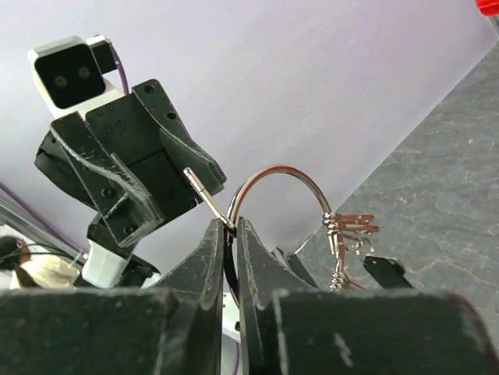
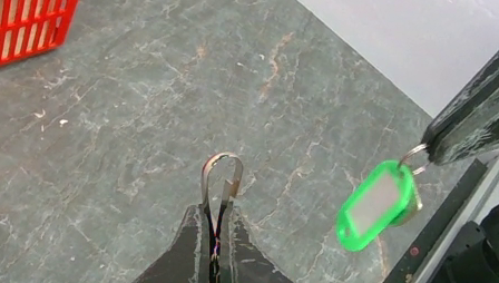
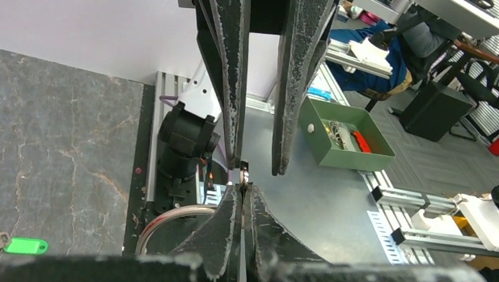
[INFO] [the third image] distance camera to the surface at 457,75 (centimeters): 355.1
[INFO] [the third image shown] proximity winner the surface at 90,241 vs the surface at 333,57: surface at 90,241
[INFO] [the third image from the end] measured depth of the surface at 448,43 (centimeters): 76.3
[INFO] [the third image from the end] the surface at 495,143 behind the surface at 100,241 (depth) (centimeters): 18.2
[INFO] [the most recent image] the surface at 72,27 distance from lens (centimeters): 71.7
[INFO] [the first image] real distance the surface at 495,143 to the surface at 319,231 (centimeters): 35.6
